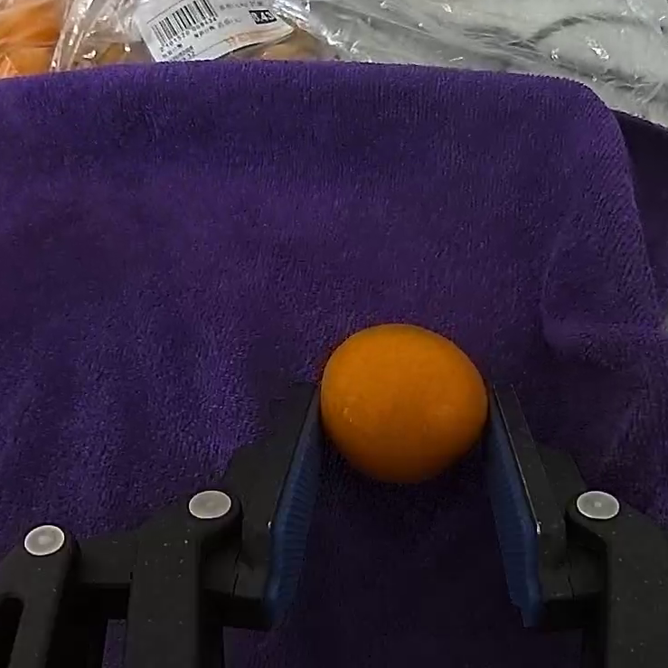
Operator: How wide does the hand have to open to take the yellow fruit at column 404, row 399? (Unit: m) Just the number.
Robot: 0.031
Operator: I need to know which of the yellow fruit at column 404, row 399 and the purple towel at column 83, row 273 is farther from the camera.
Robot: purple towel
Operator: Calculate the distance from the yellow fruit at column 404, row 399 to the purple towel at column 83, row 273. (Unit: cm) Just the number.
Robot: 11.1
